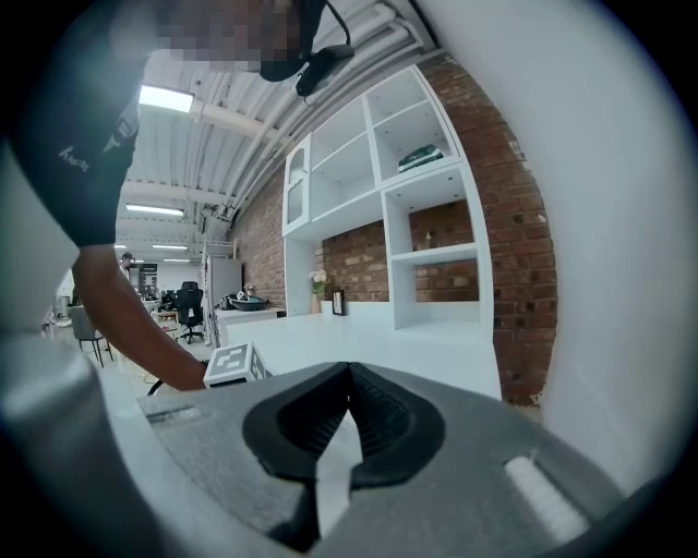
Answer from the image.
| the shelves at <424, 219> or point <211, 199> in front | The shelves at <424, 219>. |
| nearest pick (point <314, 306>, point <471, 323>) | Point <471, 323>. |
| point <446, 273> depth value | 69.9 cm. |
| point <359, 199> depth from viewpoint | 63.3 cm. |
| real distance the shelves at <424, 219> to point <359, 199> | 36.3 cm. |
| camera-to-point <402, 264> distance | 60.4 cm. |
| point <301, 229> observed depth | 93.0 cm. |
